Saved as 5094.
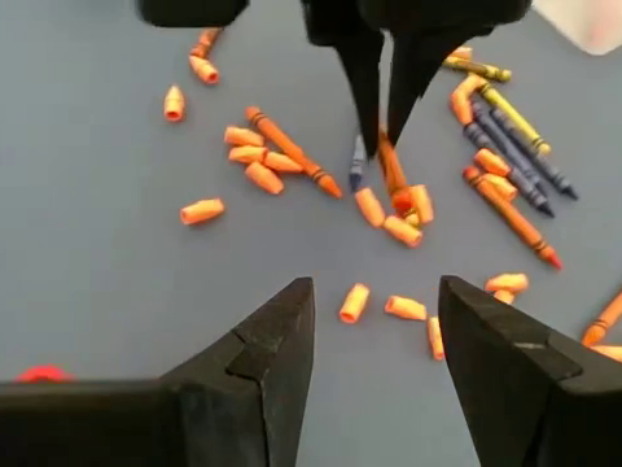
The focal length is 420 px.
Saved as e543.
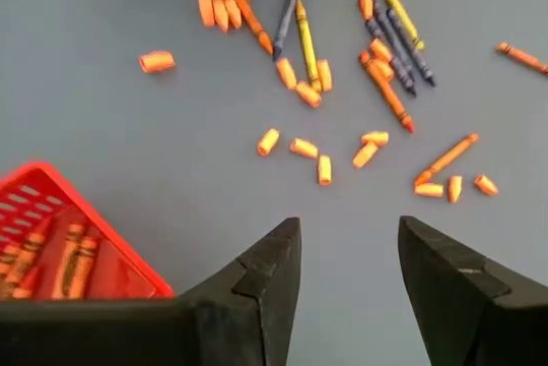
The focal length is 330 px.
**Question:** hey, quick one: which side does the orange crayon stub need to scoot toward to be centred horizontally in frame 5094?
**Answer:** Right.

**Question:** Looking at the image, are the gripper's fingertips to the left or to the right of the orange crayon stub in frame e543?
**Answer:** Right.

